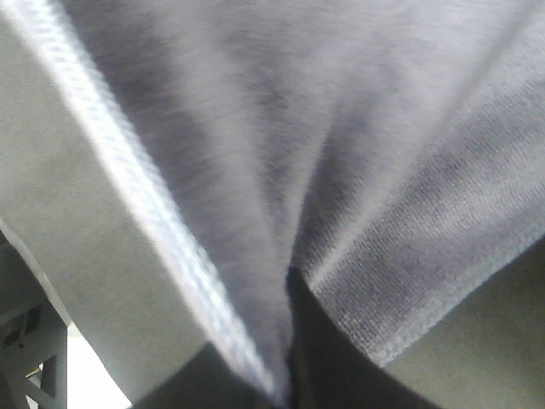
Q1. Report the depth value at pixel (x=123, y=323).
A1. 27.8 centimeters

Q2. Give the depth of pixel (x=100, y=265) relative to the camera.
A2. 27.3 centimeters

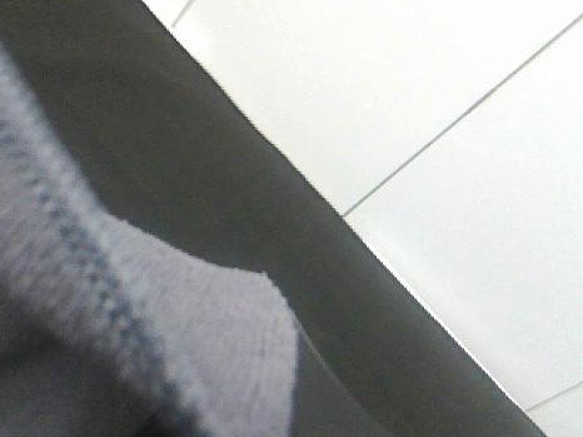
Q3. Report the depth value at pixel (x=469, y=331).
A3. 78.5 centimeters

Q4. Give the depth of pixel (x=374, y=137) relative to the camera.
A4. 72.7 centimeters

